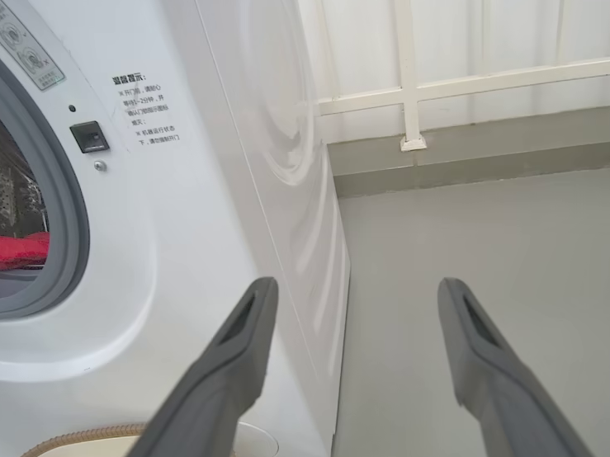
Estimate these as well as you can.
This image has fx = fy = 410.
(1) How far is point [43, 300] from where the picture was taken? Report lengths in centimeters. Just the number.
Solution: 42.5
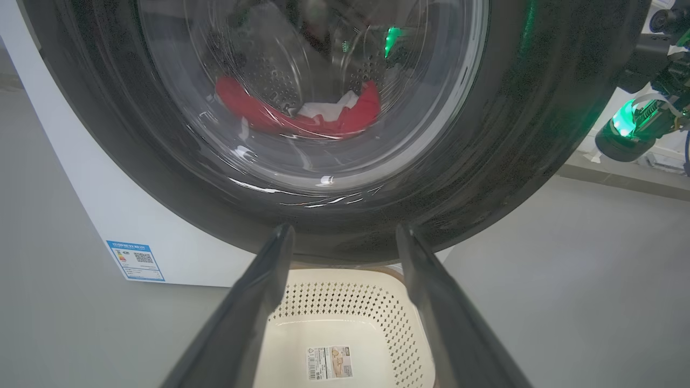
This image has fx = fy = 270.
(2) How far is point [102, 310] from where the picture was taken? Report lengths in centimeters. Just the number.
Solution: 44.4
